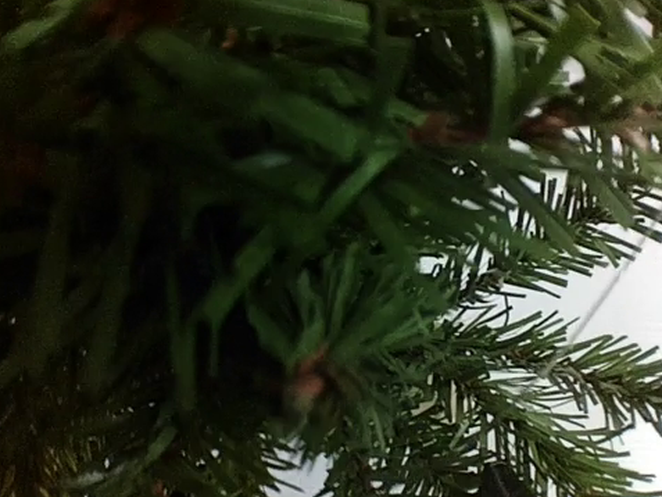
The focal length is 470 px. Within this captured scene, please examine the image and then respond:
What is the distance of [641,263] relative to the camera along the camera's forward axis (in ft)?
0.881

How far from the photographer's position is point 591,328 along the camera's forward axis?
10.50 inches

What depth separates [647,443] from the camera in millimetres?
220

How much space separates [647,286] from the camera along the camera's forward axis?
260mm

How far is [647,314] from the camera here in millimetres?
253
